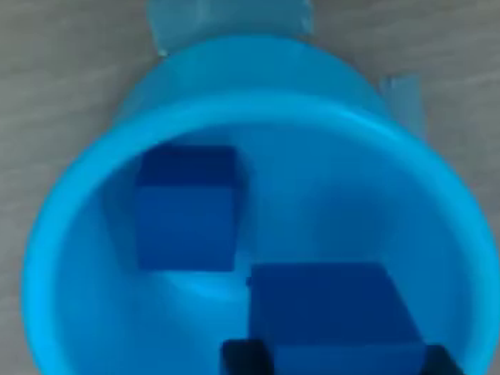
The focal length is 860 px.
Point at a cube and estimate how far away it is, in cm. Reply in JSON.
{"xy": [186, 186], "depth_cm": 22.1}
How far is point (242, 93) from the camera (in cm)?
16.8
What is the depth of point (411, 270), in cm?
21.1
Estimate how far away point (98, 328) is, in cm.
21.1
